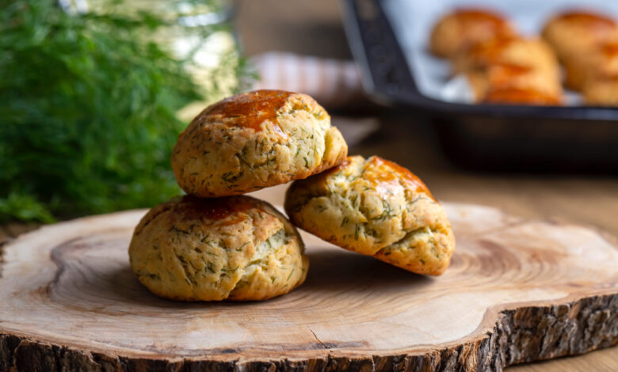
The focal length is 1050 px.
Estimate, in the real 3D scene, the distance from the top bun at (255, 144) to the baked bun at (218, 251).
0.048 metres.

What's the z-distance of the baked bun at (218, 251) from the camera?
0.434 metres.

Figure out the length of the top bun at (255, 144).
0.069 metres.

Length of the baked bun at (218, 251) (longest side)?
0.074 metres.

What depth would a depth sensor at the camera report for the top bun at (255, 144)?
0.423 metres.

